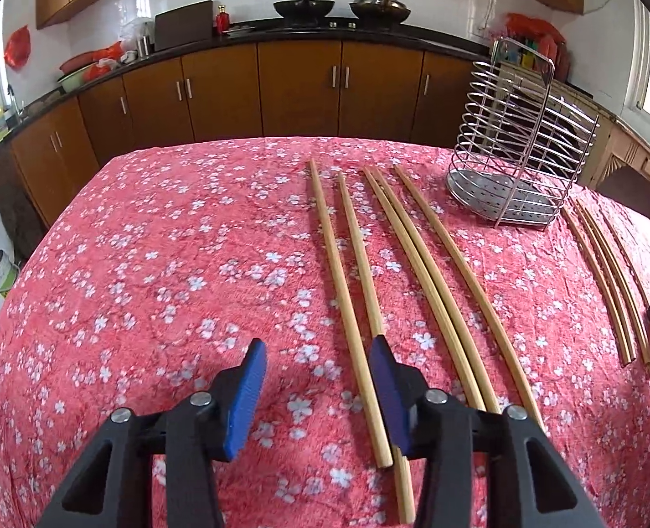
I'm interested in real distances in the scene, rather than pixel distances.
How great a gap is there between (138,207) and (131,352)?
6.07 inches

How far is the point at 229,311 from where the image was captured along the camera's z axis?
152mm

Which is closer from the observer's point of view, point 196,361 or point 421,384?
point 421,384

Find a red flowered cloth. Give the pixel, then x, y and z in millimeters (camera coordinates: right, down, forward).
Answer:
(161, 273), at (-111, 6, 168)

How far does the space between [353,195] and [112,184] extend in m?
0.27

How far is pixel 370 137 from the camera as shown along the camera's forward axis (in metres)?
1.30

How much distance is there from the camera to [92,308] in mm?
144

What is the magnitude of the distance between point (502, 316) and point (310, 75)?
127.3cm

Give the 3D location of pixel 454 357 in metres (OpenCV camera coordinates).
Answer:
(0.070, 0.050, 0.134)

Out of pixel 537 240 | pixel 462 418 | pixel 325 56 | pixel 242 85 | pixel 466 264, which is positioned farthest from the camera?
pixel 242 85

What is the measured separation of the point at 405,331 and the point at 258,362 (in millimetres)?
84

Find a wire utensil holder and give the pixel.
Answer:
[521,159]

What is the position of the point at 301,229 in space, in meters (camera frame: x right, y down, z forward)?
(-0.017, -0.025, 0.202)

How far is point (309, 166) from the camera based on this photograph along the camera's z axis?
26.5 cm

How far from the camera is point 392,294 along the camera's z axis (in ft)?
0.54

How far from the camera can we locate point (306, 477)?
9.6 cm

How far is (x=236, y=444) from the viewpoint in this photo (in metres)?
0.06

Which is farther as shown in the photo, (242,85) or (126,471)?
(242,85)

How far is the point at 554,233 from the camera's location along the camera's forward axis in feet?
0.73
